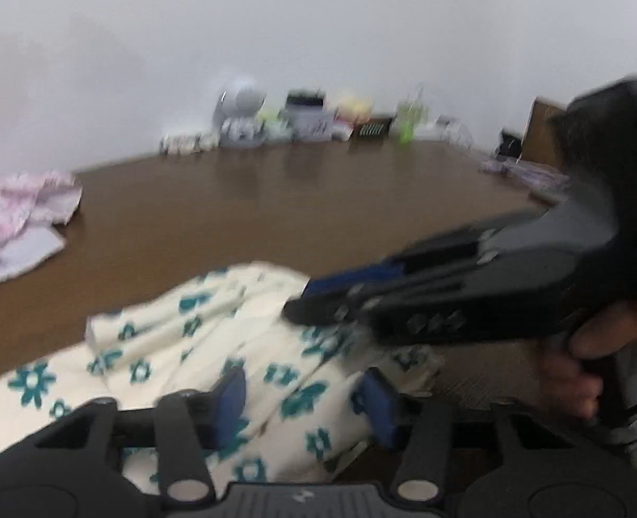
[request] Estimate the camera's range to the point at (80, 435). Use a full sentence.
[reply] From where the picture was taken, the point at (80, 435) is about 7.6 cm away.
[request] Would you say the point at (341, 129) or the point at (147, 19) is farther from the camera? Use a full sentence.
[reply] Measured from the camera, the farther of the point at (341, 129) and the point at (147, 19) is the point at (341, 129).
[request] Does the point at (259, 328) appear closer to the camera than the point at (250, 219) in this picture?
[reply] yes
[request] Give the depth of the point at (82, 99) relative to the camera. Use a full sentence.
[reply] The range from the camera to the point at (82, 99) is 54.7 cm.
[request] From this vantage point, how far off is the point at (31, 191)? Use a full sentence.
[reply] By my estimate, the point at (31, 191) is 33.3 cm from the camera.
